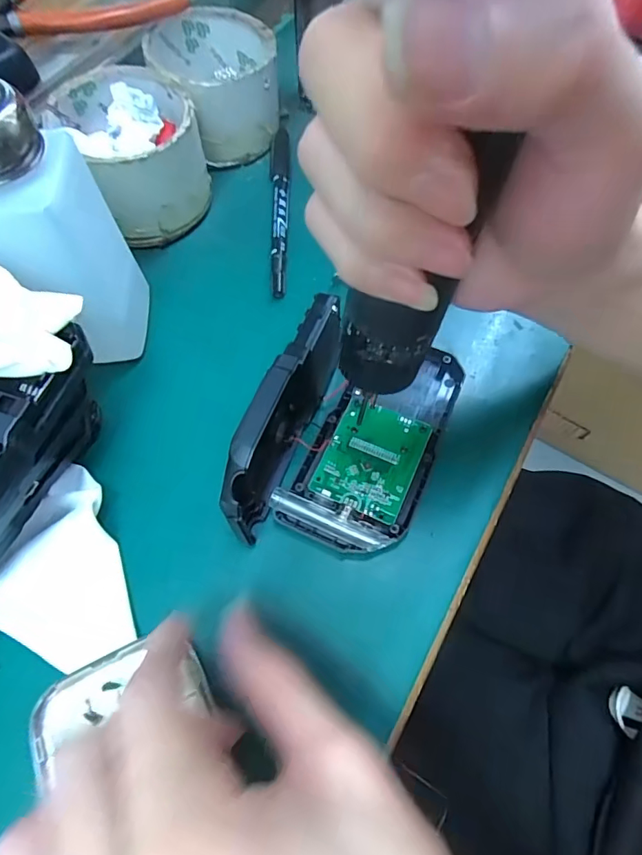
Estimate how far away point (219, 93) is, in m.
0.30
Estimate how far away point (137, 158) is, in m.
0.27
